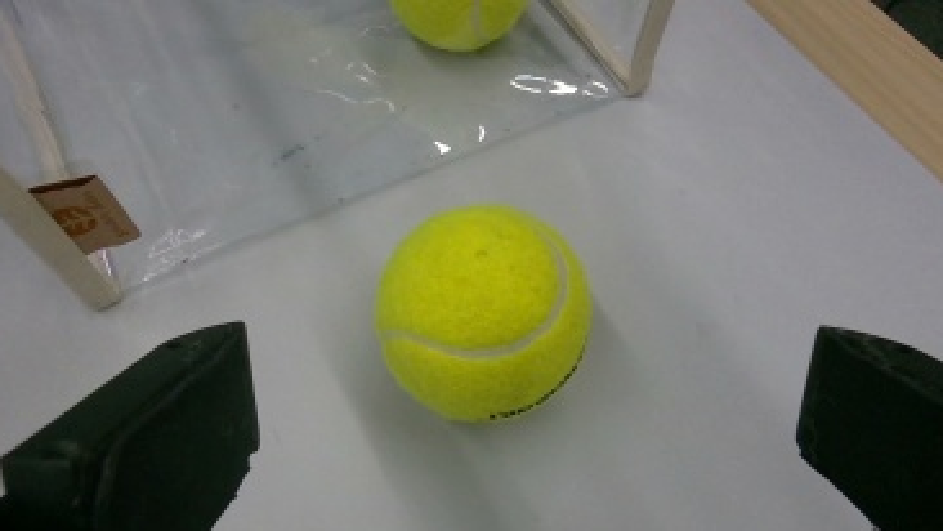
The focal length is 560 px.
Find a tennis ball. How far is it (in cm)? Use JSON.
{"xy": [485, 308], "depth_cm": 14.4}
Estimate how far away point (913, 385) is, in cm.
7.0
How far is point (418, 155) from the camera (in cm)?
24.2
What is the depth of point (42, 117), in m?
0.242
